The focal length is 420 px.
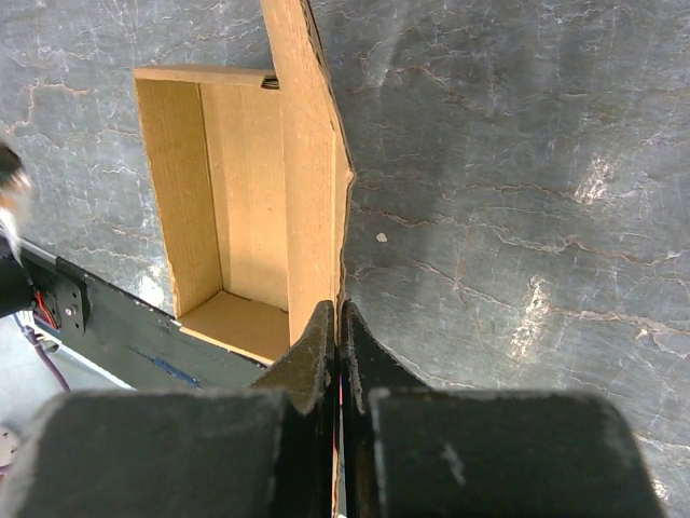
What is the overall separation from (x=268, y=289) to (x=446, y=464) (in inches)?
11.92

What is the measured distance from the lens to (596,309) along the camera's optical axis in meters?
0.235

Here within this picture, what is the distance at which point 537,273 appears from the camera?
244 mm

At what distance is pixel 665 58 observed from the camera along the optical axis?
189 mm

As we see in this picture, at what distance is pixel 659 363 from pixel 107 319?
479mm

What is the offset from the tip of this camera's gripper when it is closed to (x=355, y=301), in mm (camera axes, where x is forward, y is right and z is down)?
(155, 11, 12)

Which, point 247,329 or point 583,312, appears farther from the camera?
point 247,329

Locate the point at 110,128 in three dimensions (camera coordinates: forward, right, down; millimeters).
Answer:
(357, -199, -112)

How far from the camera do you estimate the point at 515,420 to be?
3.3cm

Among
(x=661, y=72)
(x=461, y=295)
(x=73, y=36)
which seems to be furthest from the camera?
(x=73, y=36)

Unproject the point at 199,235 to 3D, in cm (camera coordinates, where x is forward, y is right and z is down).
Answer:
(30.8, -10.5, -1.7)

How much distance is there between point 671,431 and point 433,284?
15.7cm

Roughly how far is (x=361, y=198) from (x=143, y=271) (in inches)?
9.48

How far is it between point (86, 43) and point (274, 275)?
9.63 inches

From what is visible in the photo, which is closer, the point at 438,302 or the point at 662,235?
the point at 662,235

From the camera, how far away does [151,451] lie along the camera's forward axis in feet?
0.102

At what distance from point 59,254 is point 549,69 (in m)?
0.485

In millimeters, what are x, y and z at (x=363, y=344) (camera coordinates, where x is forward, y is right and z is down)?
(103, 5, 21)

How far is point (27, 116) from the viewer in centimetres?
40.2

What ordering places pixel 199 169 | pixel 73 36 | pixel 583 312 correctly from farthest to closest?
1. pixel 73 36
2. pixel 199 169
3. pixel 583 312

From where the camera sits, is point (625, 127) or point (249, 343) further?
point (249, 343)

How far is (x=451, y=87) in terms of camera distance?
232mm

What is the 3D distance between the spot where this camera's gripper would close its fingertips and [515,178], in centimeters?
14.3

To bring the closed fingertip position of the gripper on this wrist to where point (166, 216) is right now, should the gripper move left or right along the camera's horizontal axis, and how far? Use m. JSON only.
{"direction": "left", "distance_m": 0.114}

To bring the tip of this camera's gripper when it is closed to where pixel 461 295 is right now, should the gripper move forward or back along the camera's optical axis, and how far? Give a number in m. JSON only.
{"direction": "forward", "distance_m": 0.119}

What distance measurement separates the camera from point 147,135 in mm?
248

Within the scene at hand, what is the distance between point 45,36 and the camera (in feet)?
1.167
